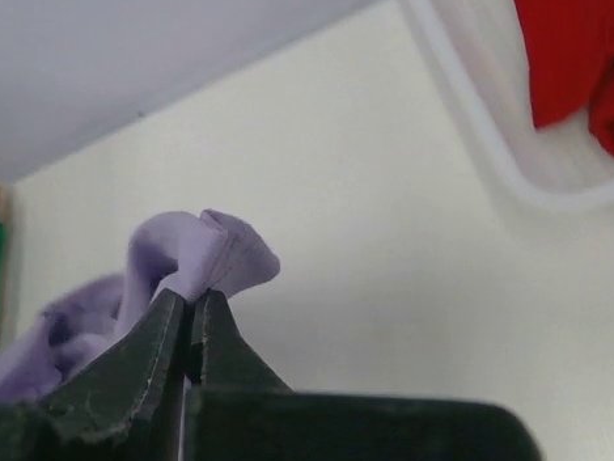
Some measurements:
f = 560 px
[INFO] the point at (106, 184) distance from lens: 0.68 meters
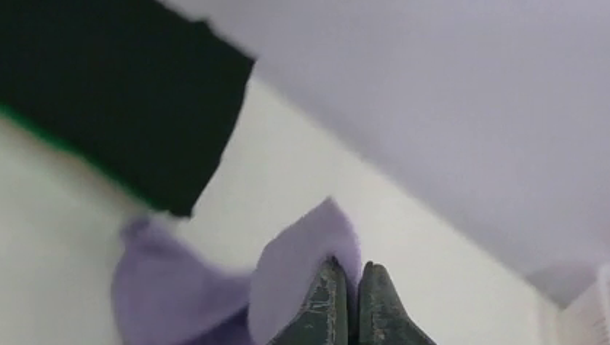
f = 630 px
[INFO] the point at (18, 313) distance from lens: 0.47 meters
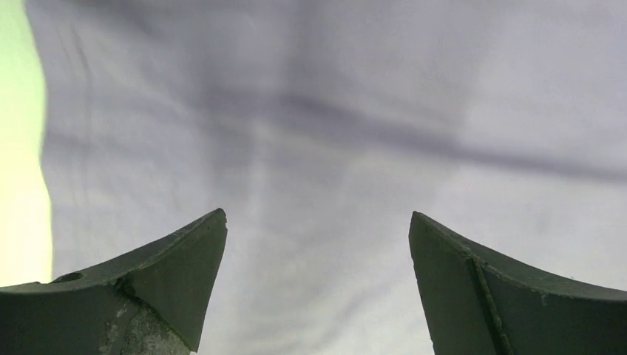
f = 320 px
[INFO] the point at (1, 109) distance from lens: 0.16 meters
